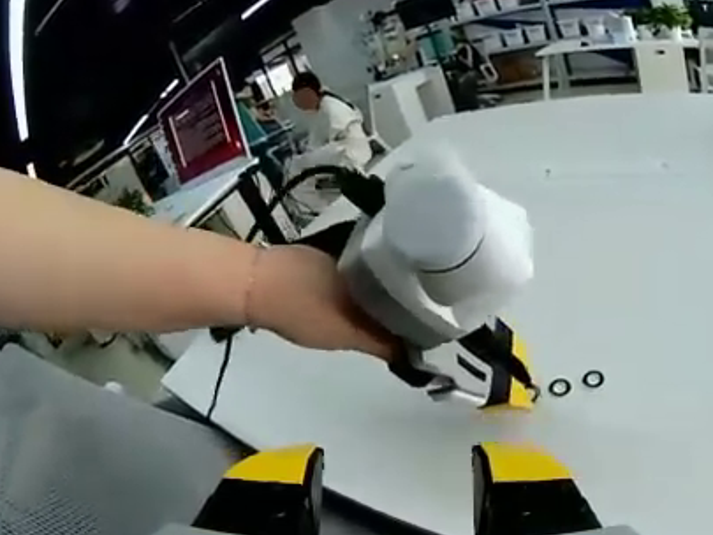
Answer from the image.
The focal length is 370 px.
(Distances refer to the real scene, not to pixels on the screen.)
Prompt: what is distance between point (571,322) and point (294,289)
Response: roughly 0.269 m

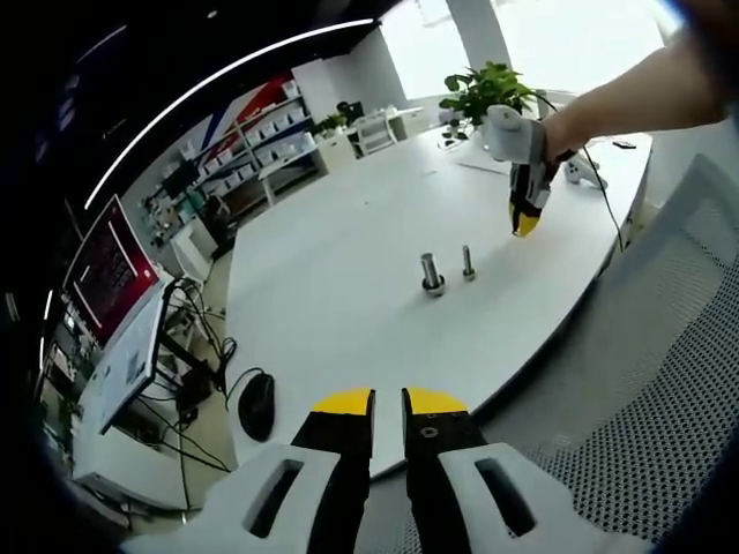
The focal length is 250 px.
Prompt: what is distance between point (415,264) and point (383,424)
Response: roughly 0.273 m

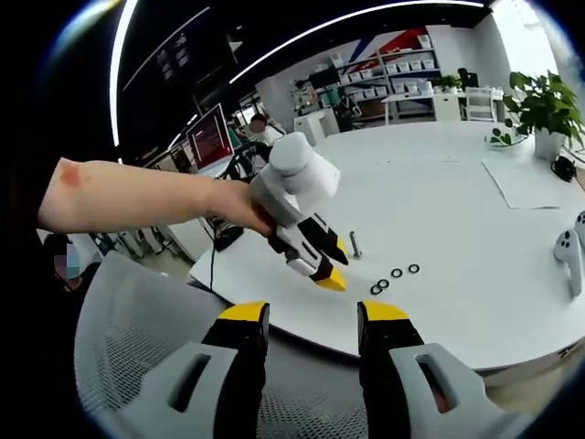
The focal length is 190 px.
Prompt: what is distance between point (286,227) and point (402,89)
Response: roughly 5.334 m

